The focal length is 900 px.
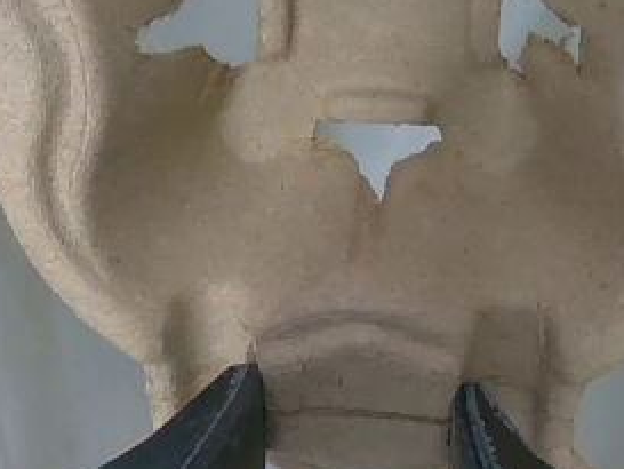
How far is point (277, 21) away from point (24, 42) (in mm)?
47

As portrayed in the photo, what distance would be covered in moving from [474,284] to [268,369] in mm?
35

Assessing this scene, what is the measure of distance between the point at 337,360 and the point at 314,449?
0.02 metres

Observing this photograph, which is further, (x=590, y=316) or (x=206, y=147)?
(x=206, y=147)

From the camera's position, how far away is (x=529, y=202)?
0.477 feet

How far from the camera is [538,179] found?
14.5 centimetres

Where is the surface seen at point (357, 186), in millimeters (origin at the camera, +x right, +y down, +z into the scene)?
(8, -8, 156)

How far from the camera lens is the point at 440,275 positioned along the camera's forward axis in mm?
141

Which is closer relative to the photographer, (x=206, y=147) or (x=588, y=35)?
(x=588, y=35)

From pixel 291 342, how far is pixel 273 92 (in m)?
0.05

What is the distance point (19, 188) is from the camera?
0.13 m

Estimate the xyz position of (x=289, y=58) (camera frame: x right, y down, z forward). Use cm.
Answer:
(-0.4, -3.0, 15.9)

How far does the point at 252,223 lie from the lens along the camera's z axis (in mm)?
153

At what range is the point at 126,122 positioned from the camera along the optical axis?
13.8 centimetres

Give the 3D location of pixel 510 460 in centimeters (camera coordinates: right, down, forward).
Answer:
(2.3, 2.6, 10.0)

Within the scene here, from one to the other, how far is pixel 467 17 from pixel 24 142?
2.88 inches

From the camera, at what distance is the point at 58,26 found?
0.12m

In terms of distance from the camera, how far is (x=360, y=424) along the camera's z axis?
0.471 ft

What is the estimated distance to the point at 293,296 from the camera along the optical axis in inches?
5.63

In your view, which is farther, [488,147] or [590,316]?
[488,147]

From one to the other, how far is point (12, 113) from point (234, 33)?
1.77 inches
